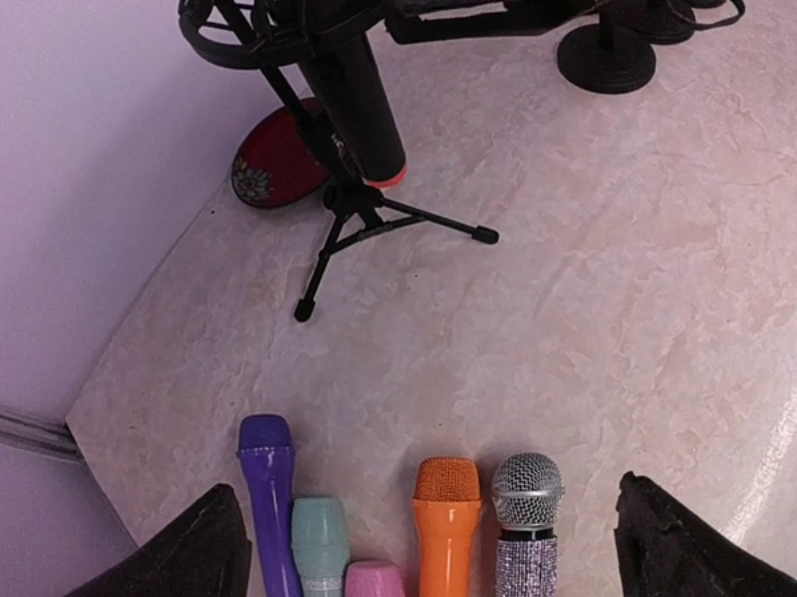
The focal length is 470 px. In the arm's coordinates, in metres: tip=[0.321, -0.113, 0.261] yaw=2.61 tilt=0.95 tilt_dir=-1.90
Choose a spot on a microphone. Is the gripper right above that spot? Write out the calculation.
Microphone: pixel (528, 489)
Where the gripper would land: (520, 499)
Gap right in the picture ~ 0.005 m
Gap up in the picture ~ 0.005 m
Picture right, in the arm's axes = (cos(yaw), sin(yaw)) = (cos(2.61), sin(2.61)) = (-0.862, 0.507)
Picture up, in the arm's axes = (-sin(yaw), cos(yaw)) = (-0.507, -0.862)
Move = gap right * picture right + gap up * picture up = 0.005 * (-0.862, 0.507) + 0.005 * (-0.507, -0.862) = (-0.007, -0.002) m
Goal = tip + move = (0.321, -0.113) + (-0.007, -0.002) = (0.314, -0.115) m
Distance to move = sqrt((-0.007)**2 + (-0.002)**2) = 0.007 m
Lined up (within 0.02 m)? 0.007 < 0.02, so yes
